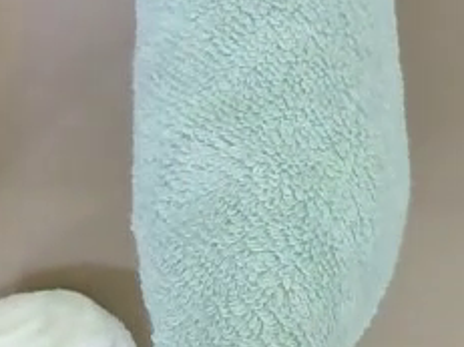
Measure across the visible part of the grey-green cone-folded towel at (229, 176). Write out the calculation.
True size ≈ 5.3 cm
Opposite edges: (132, 182), (409, 166)
Apparent size = sqrt((409 - 132)^2 + (182 - 166)^2) = 277 px
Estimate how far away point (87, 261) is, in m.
0.317
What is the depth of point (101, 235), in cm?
31.0
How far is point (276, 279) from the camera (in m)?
0.113
